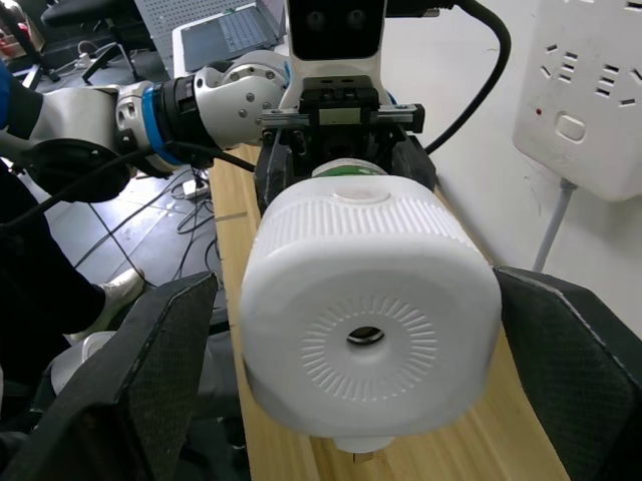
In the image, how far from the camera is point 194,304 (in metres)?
0.088

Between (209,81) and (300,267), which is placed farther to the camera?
(209,81)

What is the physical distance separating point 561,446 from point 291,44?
0.596ft

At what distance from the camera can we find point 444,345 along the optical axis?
87 millimetres

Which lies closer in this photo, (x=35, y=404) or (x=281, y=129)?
(x=281, y=129)

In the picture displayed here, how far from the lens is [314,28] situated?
0.177m

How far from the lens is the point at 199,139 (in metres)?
0.279

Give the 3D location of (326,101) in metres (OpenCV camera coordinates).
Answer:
(0.003, -0.064, 0.182)

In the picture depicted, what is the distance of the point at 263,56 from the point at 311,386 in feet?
0.779

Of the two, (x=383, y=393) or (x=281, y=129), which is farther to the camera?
(x=281, y=129)

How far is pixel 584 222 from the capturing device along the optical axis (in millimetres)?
284

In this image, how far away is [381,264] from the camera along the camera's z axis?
0.079m

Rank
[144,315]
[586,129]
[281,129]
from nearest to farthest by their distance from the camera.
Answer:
[144,315] → [281,129] → [586,129]

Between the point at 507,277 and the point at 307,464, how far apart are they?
286mm

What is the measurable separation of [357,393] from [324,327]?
0.020 meters

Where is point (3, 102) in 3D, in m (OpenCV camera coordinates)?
(-0.206, -0.088, 0.250)

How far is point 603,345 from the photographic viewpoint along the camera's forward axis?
0.062 m

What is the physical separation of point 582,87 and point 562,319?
20.7cm

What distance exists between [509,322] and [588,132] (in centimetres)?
19.3

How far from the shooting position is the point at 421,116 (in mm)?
189

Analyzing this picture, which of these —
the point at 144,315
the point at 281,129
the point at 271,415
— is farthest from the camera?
the point at 281,129

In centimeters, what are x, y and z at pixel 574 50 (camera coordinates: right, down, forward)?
(14.1, -10.5, 21.5)

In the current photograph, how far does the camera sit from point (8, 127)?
0.839ft
